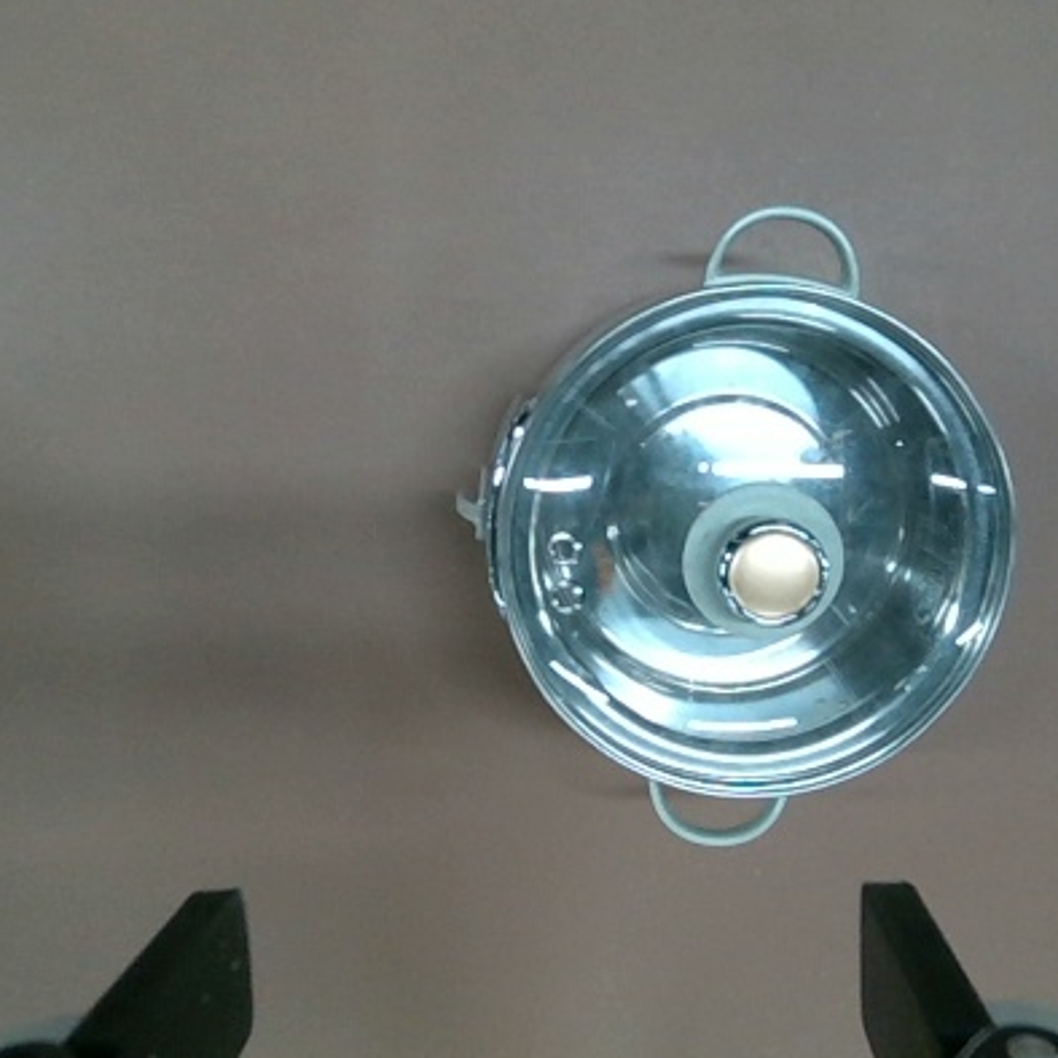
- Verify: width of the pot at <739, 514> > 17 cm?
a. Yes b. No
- a
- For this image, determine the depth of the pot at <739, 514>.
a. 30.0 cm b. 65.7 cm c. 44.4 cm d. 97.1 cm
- c
